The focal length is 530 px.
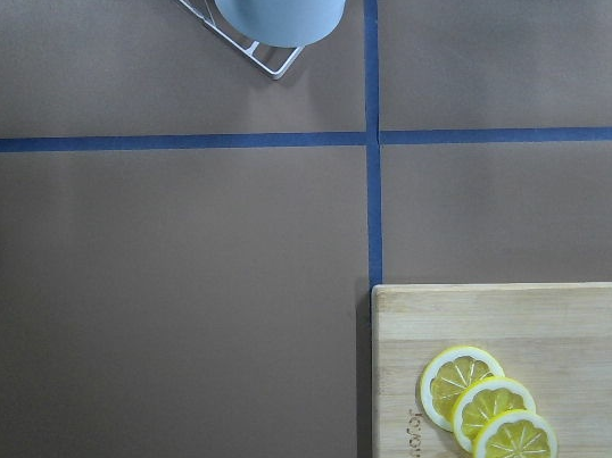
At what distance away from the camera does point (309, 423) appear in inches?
15.00

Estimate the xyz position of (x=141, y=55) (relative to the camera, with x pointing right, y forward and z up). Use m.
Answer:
(-0.118, 0.374, 0.125)

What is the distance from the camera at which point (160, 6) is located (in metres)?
0.374

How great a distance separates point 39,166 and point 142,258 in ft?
0.326

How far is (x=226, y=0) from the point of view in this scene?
274 millimetres

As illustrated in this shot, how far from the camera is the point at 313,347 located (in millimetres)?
381

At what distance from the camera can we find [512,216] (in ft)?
1.266

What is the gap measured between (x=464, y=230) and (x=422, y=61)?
0.410 feet

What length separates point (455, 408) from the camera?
0.360 metres

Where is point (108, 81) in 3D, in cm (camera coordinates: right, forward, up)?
(-14.2, 37.3, 10.6)

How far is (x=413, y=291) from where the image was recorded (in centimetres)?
37.0

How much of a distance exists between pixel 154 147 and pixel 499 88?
0.829 ft

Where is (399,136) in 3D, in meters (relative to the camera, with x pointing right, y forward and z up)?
(0.067, 0.382, 0.066)

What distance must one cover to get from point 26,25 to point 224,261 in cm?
22.3

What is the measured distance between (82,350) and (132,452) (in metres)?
0.081

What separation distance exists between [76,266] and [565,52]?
1.261 ft

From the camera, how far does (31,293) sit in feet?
1.221

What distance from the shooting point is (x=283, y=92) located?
0.379 meters
